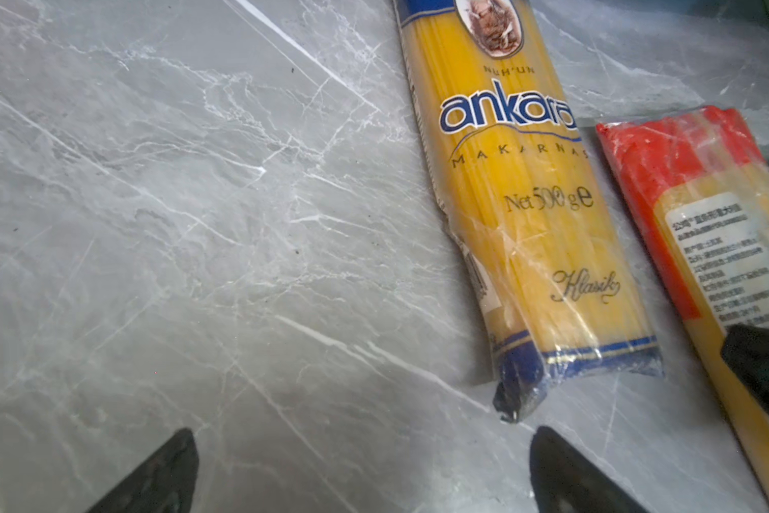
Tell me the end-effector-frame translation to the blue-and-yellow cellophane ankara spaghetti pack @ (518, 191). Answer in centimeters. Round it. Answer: right by 7 centimeters, up by 4 centimeters and forward by 8 centimeters
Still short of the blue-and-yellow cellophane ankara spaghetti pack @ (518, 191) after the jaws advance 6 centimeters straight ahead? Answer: yes
